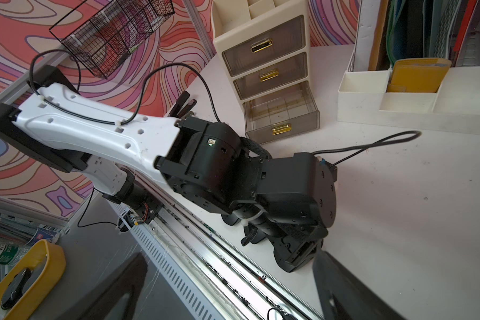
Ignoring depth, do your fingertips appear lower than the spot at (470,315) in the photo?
No.
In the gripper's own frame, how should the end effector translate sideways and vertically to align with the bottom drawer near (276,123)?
Right by 11.1cm; down by 4.2cm.
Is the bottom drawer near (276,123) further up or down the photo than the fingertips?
Up.
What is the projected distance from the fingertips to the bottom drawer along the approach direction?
Approximately 39.5cm.
